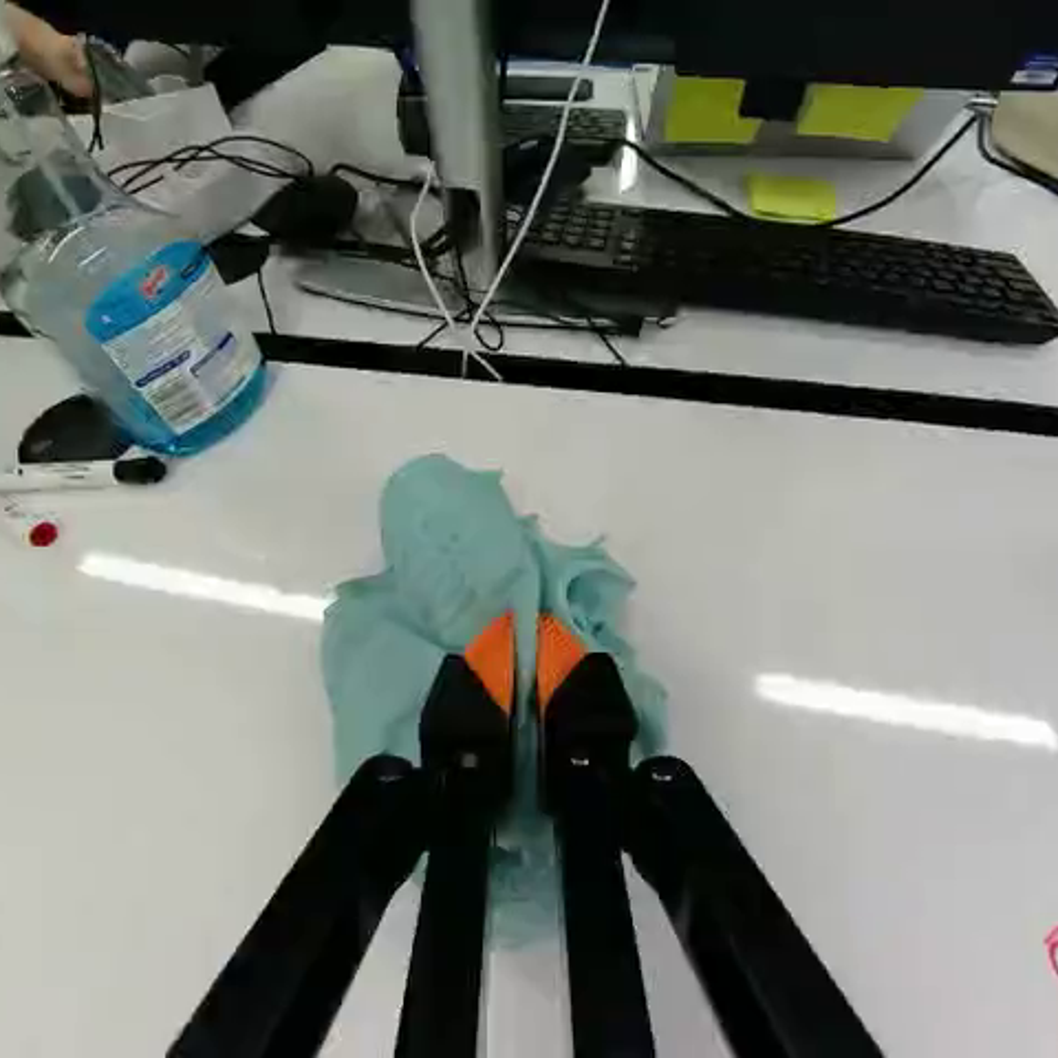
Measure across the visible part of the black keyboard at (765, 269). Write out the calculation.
True size ≈ 41.9 cm
Opposite edges: (525, 243), (1049, 300)
Size in the image = √((1049 − 525)² + (300 − 243)²) = 527 px
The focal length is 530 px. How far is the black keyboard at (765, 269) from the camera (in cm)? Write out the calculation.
Depth = focal length × true size ÷ size in the image = 530 × 41.9 ÷ 527 = 42.1 cm
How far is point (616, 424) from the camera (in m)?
0.382
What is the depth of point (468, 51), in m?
0.307
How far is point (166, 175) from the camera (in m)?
0.467
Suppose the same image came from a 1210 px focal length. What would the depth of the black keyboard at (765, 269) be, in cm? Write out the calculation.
Depth = focal length × true size ÷ size in the image = 1210 × 41.9 ÷ 527 = 96.2 cm
